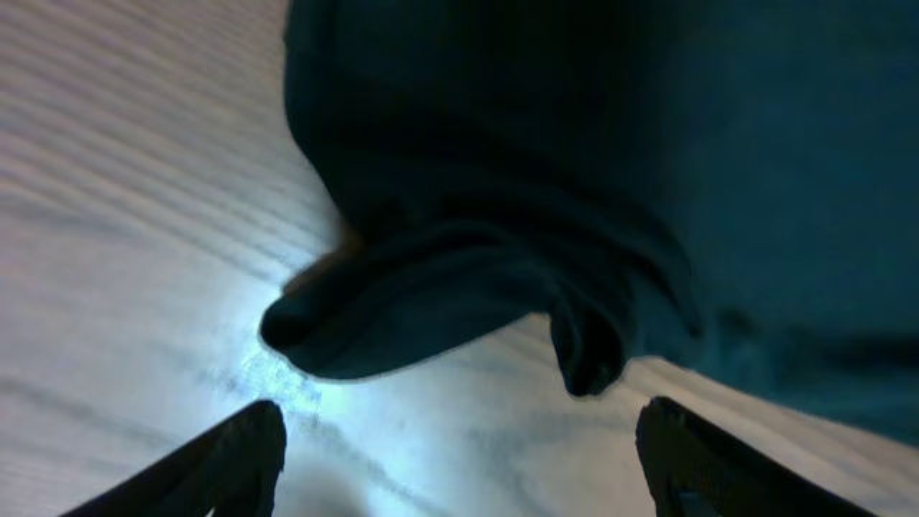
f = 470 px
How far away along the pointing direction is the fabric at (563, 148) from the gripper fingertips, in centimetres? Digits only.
10.0
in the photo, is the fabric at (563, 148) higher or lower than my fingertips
higher
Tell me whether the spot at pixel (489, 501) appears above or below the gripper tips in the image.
below
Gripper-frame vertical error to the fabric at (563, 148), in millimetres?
33 up
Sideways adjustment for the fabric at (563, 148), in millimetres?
37 to the right
